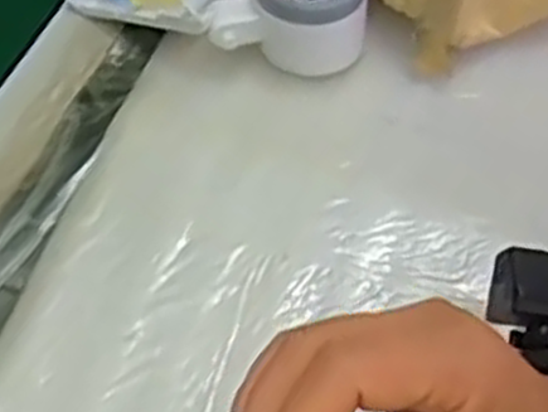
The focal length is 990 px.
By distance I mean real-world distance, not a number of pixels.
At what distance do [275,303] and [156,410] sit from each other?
2.71 inches

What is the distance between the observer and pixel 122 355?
44.8 centimetres

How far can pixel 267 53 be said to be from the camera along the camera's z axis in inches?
20.65

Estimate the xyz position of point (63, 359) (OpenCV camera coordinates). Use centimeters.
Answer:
(-8.9, 6.5, 44.3)

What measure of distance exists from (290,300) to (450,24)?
0.552ft

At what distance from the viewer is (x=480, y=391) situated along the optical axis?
11.22 inches

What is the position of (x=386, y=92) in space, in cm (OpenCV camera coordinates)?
(6.0, -6.0, 52.0)

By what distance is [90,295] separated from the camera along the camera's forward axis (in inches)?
18.14

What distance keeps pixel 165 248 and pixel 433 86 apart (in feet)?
0.529

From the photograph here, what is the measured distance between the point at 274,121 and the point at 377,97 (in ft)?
0.184

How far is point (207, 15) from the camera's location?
19.71 inches

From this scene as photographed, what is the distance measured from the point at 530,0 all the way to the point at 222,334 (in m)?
0.235

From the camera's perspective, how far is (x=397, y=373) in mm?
280

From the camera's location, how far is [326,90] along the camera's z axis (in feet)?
1.728

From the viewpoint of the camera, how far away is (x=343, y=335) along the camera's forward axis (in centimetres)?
28.8

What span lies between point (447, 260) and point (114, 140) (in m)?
0.177

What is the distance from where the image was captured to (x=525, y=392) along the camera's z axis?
0.295 metres

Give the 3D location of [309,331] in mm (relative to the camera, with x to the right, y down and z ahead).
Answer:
(11, 37, 297)
